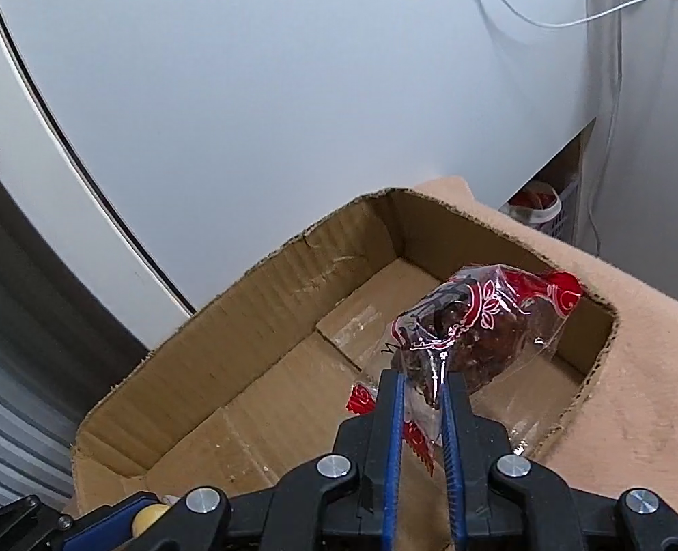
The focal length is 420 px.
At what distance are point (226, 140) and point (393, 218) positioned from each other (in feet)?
0.386

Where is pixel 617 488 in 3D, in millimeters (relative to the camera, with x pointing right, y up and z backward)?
(128, -104, -149)

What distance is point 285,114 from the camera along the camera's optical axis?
0.264 metres

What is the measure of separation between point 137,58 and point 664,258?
80.0cm

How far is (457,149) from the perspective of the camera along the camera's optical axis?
38.5 cm

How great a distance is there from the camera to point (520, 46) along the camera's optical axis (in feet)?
1.197

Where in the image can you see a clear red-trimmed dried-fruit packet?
(482, 325)

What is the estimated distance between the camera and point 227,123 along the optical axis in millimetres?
243

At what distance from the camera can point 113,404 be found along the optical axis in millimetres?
212

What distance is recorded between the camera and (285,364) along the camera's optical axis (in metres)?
0.262

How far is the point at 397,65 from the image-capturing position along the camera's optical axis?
0.295 m

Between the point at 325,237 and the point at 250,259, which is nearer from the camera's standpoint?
the point at 325,237

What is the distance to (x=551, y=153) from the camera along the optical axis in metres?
0.507

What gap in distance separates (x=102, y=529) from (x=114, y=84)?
213mm

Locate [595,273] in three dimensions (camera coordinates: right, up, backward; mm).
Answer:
(161, 1, -230)

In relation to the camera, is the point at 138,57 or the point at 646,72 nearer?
the point at 138,57

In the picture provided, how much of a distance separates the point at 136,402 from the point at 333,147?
21.8 cm

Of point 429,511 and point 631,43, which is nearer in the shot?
point 429,511
